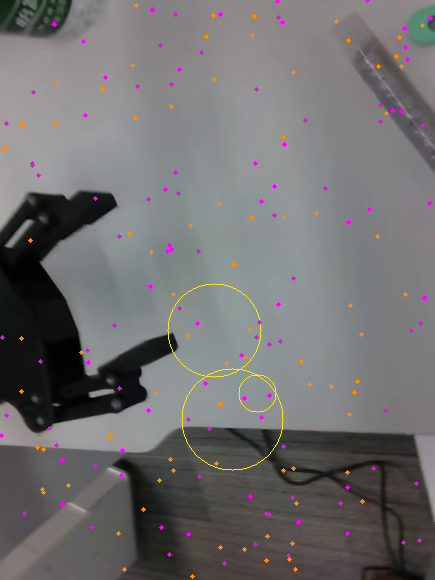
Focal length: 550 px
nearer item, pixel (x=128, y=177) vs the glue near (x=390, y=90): glue near (x=390, y=90)
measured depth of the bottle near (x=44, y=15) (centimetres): 31
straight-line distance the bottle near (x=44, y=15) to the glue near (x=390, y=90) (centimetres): 19
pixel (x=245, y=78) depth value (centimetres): 30
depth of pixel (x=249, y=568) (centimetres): 157
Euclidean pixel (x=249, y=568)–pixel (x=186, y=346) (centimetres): 141
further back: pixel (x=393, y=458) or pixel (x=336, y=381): pixel (x=393, y=458)
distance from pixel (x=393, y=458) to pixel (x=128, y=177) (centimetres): 103
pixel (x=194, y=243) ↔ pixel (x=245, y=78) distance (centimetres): 11
